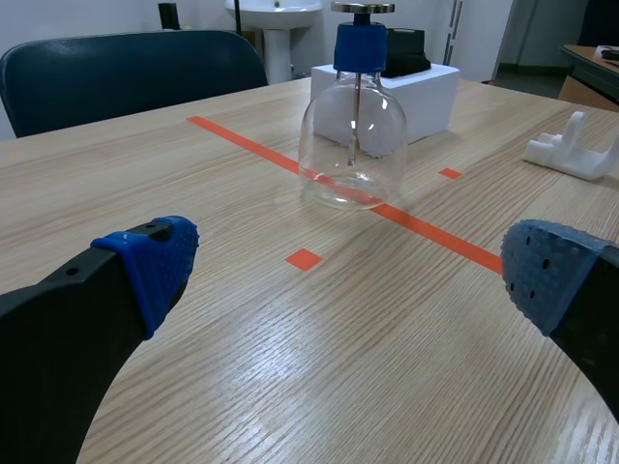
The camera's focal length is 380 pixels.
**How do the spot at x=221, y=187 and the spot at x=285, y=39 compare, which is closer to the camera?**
spot at x=221, y=187

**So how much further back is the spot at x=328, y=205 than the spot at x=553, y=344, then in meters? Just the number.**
0.108

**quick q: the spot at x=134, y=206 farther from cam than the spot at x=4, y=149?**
No

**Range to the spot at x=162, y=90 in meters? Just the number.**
0.667

